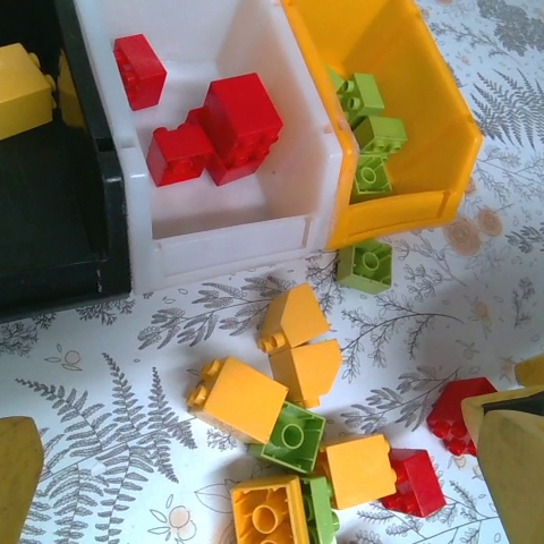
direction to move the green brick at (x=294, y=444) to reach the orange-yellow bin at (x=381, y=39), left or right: right
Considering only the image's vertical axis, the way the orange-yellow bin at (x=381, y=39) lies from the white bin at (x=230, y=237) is up.
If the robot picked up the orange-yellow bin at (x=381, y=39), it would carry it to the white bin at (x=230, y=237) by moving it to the left in the frame.
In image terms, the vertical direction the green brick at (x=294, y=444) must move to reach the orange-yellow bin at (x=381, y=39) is up.
